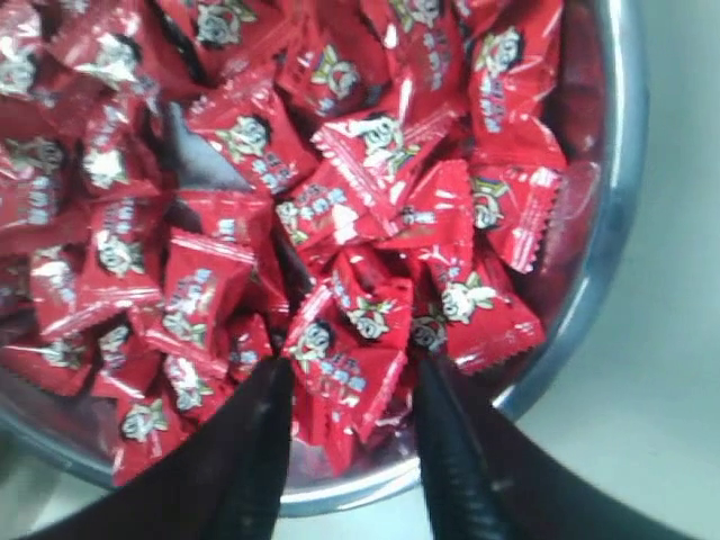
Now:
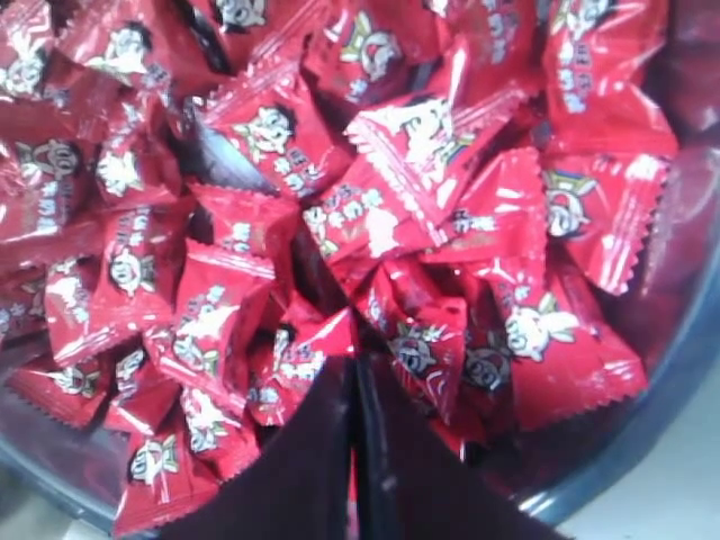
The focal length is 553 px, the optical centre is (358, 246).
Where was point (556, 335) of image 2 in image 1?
[480, 304]
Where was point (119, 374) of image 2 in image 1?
[104, 347]
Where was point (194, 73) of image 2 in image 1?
[178, 84]
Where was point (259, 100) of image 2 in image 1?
[238, 110]
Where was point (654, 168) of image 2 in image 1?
[550, 178]
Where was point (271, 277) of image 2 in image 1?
[251, 262]
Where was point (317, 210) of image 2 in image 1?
[289, 205]
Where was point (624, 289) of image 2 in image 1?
[529, 269]
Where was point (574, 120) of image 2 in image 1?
[492, 138]
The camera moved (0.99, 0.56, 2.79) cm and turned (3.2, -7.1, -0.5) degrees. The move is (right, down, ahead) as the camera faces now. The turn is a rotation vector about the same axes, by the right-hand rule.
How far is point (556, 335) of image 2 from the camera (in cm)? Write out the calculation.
In image 1: (480, 304)
Lens distortion: small
Without the rotation = (480, 304) rotated by (-3.2, 7.1, 0.5) degrees = (555, 340)
Shift in y = 340 − 335 = 5 px, too small to triangulate
Depth by eye ≈ 11.7 cm
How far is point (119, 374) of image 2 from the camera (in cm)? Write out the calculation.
In image 1: (104, 347)
Lens distortion: small
Without the rotation = (104, 347) rotated by (-3.2, 7.1, 0.5) degrees = (180, 372)
Shift in x = 180 − 119 = 61 px
Pixels from centre = 180 − 358 = -178 px
Depth = (focal length × move right − pixels from centre × move ahead) / shift = (553 × 0.99 − (-178) × 2.79) / 61 = (547.47 − (-496.62)) / 61 = 1044.09 / 61 = 17.1 cm
